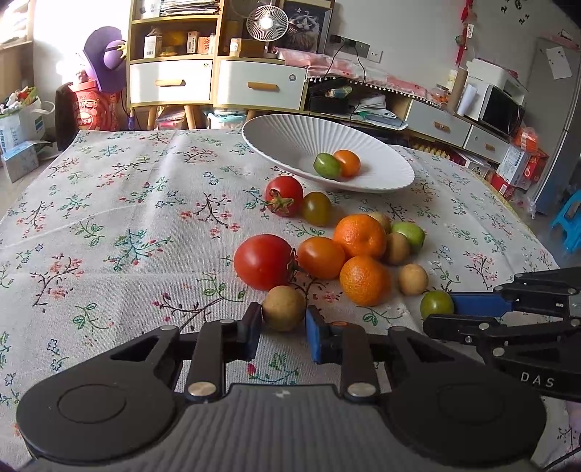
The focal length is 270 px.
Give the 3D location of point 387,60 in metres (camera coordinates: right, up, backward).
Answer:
(0.575, 1.022, -1.130)

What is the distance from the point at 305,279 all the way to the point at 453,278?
0.143m

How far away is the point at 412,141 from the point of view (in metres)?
1.252

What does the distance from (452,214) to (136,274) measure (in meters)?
0.355

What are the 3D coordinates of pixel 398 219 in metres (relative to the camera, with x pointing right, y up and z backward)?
(0.124, 0.031, -0.269)

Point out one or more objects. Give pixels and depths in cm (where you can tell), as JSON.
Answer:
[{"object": "small brown fruit", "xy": [283, 308], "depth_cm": 14.4}, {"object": "blue stool", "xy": [568, 221]}, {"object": "drawer cabinet", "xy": [222, 83], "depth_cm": 92.0}, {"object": "floral tablecloth", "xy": [120, 225], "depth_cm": 20.1}, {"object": "fan", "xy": [267, 23], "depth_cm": 85.4}]

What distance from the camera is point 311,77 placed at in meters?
0.950

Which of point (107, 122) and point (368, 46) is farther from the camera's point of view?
point (368, 46)

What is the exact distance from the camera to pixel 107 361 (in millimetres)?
62

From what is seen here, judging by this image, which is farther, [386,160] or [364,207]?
[386,160]

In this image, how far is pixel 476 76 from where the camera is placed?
1027 mm

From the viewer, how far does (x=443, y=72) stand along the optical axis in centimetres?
114.4

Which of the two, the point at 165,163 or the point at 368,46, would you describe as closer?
the point at 165,163

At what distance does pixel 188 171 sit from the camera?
0.875 ft

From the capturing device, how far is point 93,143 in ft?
1.035

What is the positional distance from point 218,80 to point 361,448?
1.152 metres

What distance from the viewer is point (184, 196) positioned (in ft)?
0.783

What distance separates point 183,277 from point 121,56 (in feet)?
3.869
